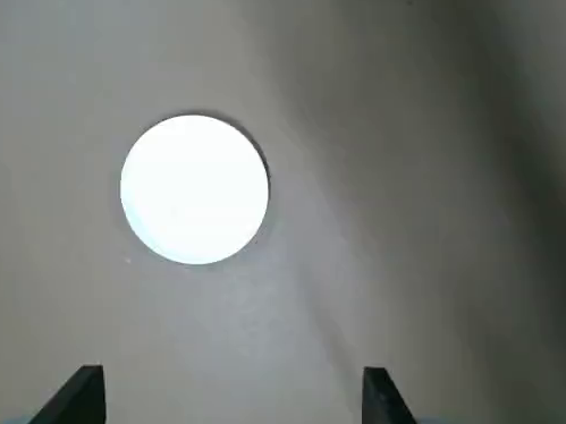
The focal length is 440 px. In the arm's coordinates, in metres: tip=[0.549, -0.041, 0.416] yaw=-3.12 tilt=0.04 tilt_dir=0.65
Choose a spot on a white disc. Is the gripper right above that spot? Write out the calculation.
White disc: pixel (194, 188)
Going straight down, the gripper lands at: (269, 222)
Error right in the picture ≈ -0.094 m
Error up in the picture ≈ 0.044 m
Picture right, in the arm's axes = (cos(yaw), sin(yaw)) = (cos(-3.12), sin(-3.12)) = (-1.000, -0.022)
Picture up, in the arm's axes = (-sin(yaw), cos(yaw)) = (0.022, -1.000)
Move = error right * picture right + error up * picture up = -0.094 * (-1.000, -0.022) + 0.044 * (0.022, -1.000) = (0.095, -0.042) m
Target = tip + move = (0.549, -0.041) + (0.095, -0.042) = (0.644, -0.083) m
Distance to move = sqrt(0.095^2 + (-0.042)^2) = 0.104 m
Lined up (within 0.02 m)? 0.104 >= 0.02, so no
